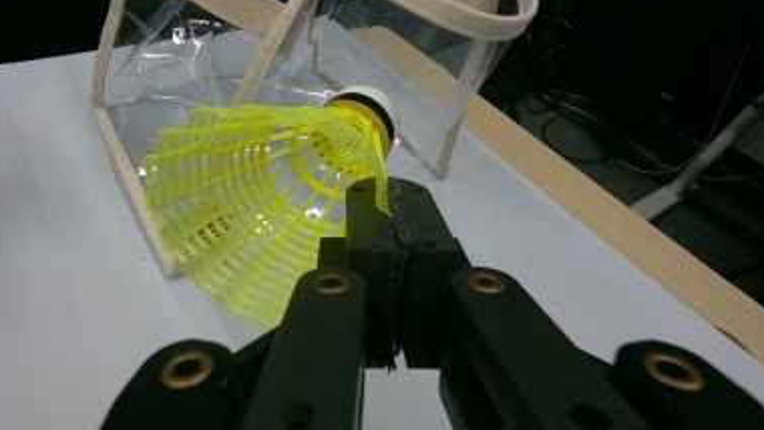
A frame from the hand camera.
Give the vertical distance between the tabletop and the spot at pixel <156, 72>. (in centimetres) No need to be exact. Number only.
2

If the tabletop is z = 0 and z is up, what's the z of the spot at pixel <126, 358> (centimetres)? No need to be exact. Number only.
0

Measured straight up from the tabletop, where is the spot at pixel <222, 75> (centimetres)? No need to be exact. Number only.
2

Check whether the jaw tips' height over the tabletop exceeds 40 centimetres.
Nope

